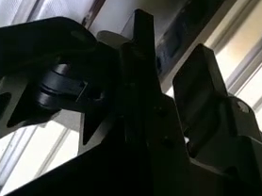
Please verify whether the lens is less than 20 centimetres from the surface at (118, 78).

yes

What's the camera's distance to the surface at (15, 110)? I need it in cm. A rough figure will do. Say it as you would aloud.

ten centimetres

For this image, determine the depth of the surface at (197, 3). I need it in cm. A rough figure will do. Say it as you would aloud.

fifteen centimetres

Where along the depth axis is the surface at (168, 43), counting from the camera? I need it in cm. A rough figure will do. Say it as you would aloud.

sixteen centimetres

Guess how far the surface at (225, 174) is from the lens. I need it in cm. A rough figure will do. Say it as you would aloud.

nine centimetres

